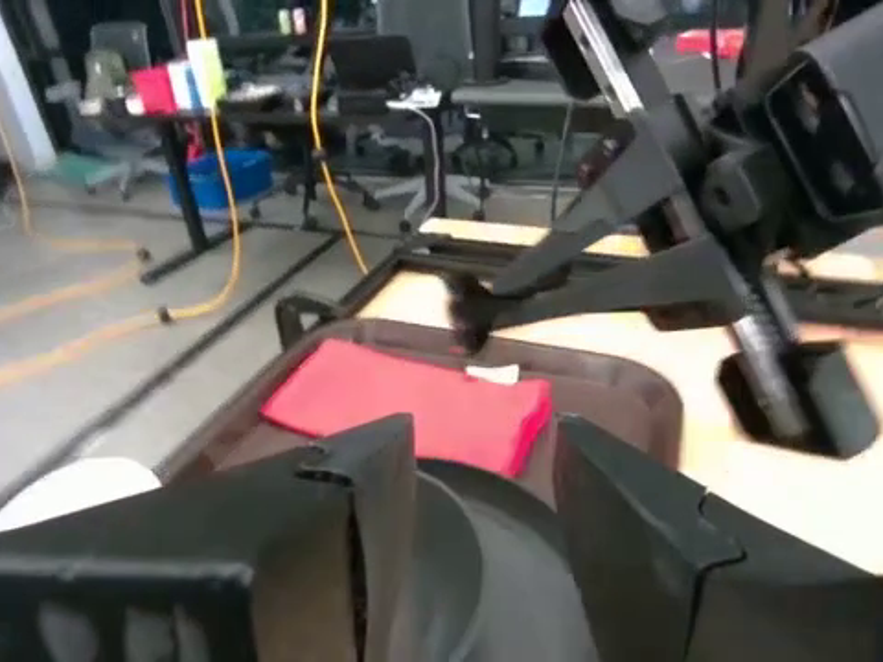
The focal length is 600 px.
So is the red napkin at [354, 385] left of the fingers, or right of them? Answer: Left
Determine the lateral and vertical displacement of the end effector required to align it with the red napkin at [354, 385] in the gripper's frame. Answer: Left: 6.3 cm, down: 17.2 cm
